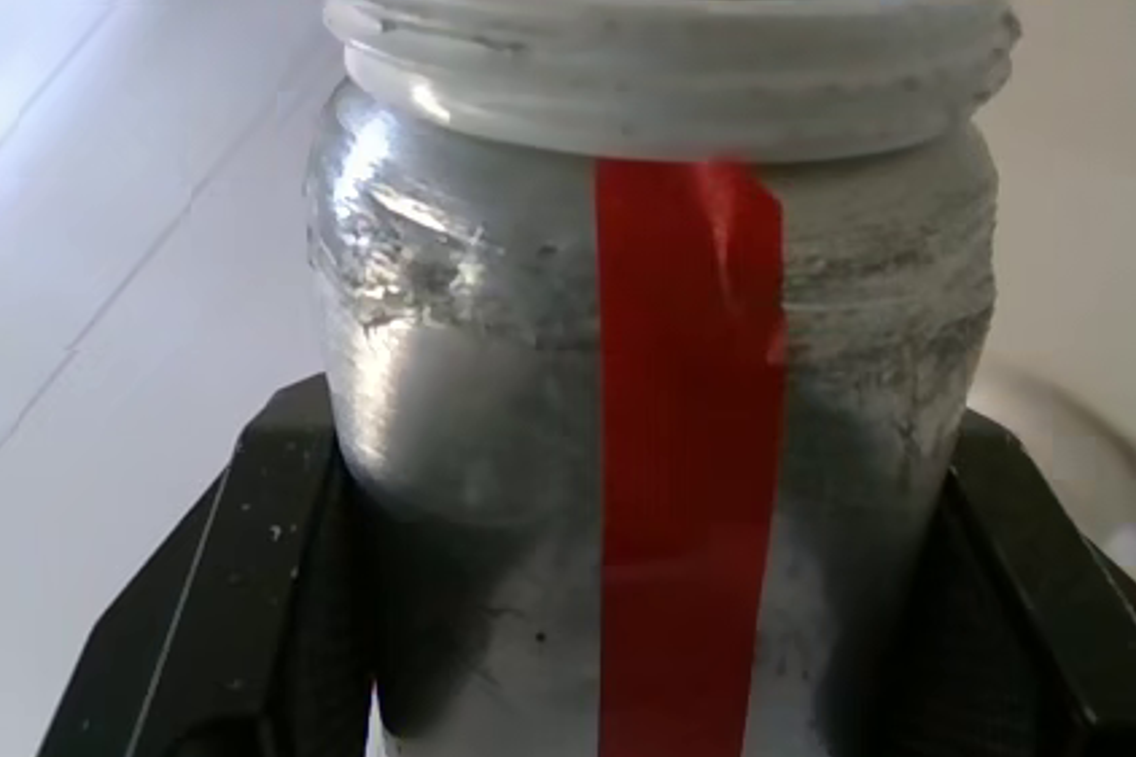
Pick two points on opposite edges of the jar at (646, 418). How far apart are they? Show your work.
Physical span ≈ 4.0 cm
Edges: (337, 418), (956, 418)
Span in pixels = 956 − 337 = 619 px
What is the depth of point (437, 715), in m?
0.076
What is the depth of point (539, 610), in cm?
6.6
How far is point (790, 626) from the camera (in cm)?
6.6
